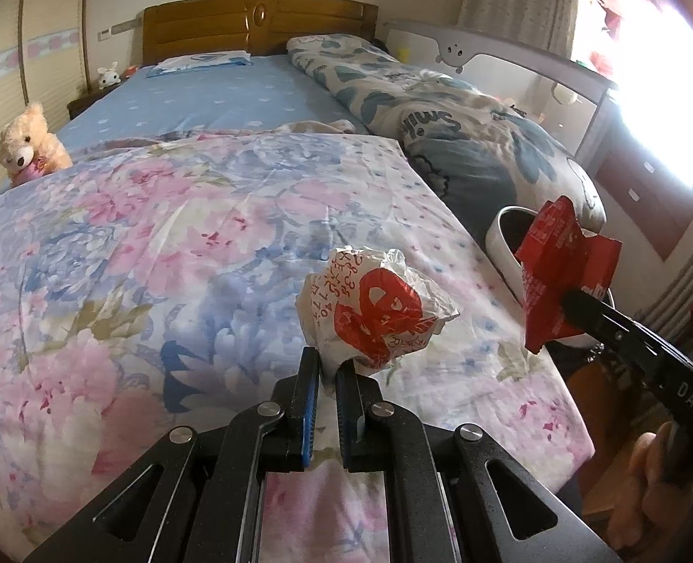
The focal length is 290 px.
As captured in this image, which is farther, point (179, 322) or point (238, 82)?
point (238, 82)

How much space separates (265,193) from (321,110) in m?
0.628

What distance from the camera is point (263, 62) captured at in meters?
1.339

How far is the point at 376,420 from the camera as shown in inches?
2.95

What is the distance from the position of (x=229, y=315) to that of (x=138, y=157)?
321 mm

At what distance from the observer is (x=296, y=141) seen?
370 millimetres

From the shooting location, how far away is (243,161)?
1.028ft

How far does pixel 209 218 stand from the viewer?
237 millimetres

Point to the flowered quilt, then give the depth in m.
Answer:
[151, 256], 0.196 m

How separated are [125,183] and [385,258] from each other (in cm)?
33.7

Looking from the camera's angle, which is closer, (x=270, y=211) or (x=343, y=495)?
(x=343, y=495)

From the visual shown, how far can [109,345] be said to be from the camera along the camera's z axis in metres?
0.140

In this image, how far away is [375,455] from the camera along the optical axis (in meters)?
0.067

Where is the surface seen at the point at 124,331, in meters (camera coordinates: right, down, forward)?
(-0.149, 0.035, 0.149)

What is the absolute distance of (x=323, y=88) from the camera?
952 millimetres

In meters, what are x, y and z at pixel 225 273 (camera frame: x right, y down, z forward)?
(-0.089, -0.006, 0.199)

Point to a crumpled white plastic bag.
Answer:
(374, 311)

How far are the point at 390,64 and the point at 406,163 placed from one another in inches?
43.76

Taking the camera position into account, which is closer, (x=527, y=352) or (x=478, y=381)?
(x=478, y=381)
